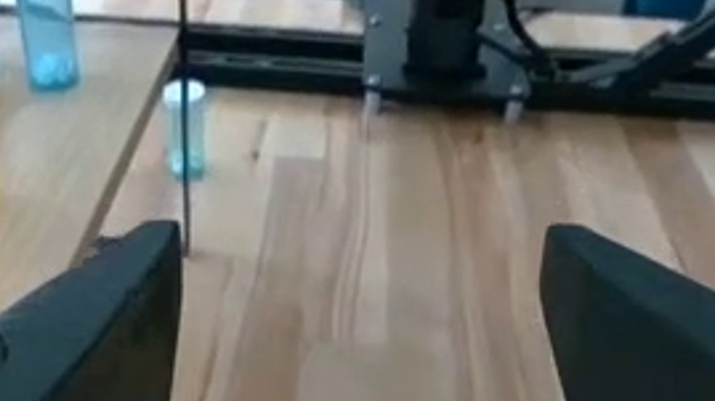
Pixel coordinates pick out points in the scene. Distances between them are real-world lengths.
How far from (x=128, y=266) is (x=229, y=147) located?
516mm

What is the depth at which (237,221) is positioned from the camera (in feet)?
1.752

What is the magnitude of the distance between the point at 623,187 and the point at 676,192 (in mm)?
36

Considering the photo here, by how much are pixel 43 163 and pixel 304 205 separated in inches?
9.73

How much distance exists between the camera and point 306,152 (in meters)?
0.603

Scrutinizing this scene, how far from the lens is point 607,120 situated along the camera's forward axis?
665 millimetres

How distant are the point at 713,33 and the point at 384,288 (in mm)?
322

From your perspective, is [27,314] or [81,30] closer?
[27,314]

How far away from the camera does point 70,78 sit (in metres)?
0.371

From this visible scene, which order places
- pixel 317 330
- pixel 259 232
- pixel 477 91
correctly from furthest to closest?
pixel 477 91 → pixel 259 232 → pixel 317 330

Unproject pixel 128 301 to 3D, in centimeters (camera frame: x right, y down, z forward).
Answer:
(-2.2, 0.9, 8.1)

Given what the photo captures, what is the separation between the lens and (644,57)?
65.0 centimetres

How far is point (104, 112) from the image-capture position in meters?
0.357

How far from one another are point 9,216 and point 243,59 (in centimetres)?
39.7

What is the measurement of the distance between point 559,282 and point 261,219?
1.447ft

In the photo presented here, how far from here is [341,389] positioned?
0.437 metres

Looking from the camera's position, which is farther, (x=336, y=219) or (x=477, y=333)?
(x=336, y=219)

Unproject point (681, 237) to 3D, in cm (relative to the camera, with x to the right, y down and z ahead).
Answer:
(20.1, 2.2, 55.5)

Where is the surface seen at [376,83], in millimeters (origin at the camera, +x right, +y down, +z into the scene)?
(13, -88, 644)

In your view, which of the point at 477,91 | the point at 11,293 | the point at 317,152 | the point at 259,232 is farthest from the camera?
the point at 477,91

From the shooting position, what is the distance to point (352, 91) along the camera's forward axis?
2.187ft

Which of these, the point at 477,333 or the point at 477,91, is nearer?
the point at 477,333

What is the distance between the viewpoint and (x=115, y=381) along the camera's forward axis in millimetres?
77
